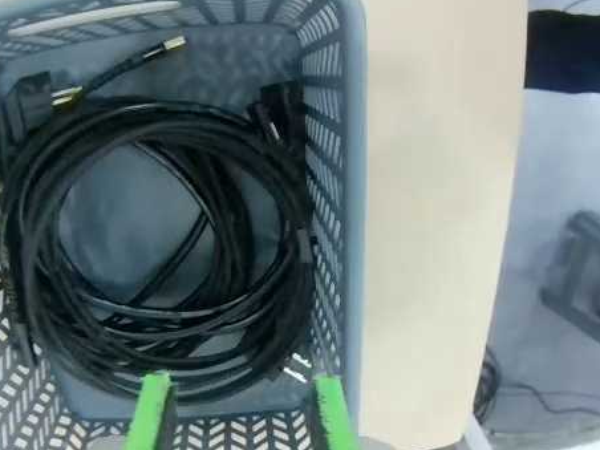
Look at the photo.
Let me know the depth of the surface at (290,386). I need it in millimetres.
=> 349 millimeters
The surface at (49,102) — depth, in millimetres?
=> 241 millimeters
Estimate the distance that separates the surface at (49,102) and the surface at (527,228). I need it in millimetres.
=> 1288 millimeters
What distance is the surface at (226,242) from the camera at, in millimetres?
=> 286 millimeters
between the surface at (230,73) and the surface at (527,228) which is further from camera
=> the surface at (527,228)
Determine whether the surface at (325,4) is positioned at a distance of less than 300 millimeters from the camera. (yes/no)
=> yes
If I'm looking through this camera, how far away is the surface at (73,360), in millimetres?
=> 281 millimeters
